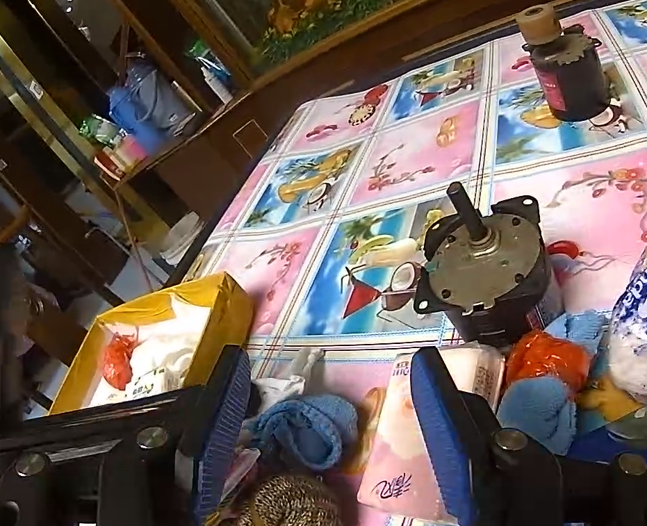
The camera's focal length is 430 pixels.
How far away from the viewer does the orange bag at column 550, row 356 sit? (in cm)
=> 15.3 centimetres.
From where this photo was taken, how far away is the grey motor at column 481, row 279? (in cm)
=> 18.0 centimetres.
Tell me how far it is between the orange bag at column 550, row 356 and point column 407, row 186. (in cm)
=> 24.6 centimetres.
